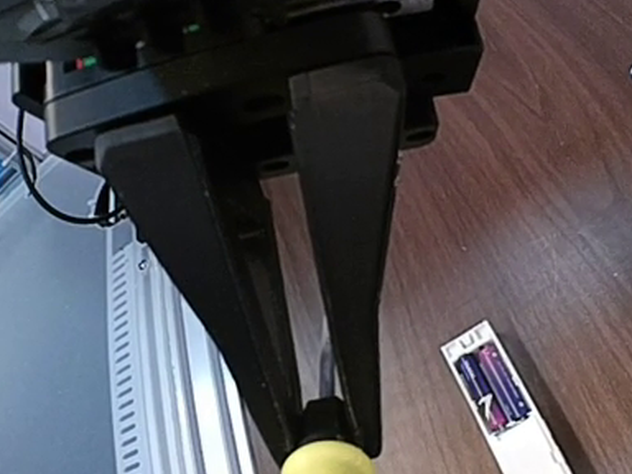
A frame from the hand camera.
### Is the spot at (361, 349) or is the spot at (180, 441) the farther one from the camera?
the spot at (180, 441)

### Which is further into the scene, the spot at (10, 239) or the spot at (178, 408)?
the spot at (10, 239)

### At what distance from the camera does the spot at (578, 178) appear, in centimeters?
around 31.9cm

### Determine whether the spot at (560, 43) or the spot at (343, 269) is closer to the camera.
the spot at (343, 269)

